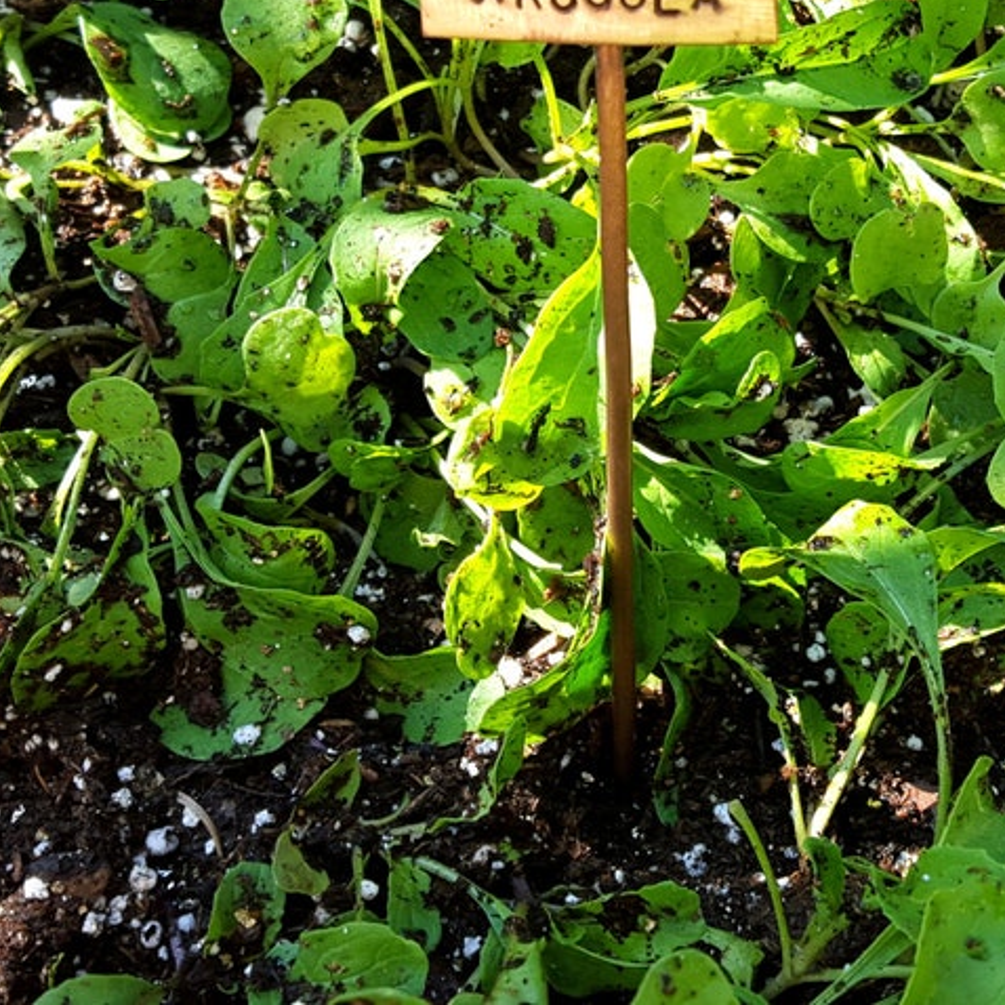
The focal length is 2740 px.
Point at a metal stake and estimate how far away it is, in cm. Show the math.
Position in the image: (621, 398)
Edge pixels: (608, 45), (627, 776)
Span in pixels = √((627 − 608)² + (776 − 45)²) = 731 px
Actual span ≈ 13.8 cm
Distance = focal length × actual span / span in pixels = 2740 × 13.8 / 731 = 51.7 cm
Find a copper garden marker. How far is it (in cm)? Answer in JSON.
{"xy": [608, 22], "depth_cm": 48.3}
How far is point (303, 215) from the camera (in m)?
0.650
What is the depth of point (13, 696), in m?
0.595
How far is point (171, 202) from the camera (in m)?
0.653
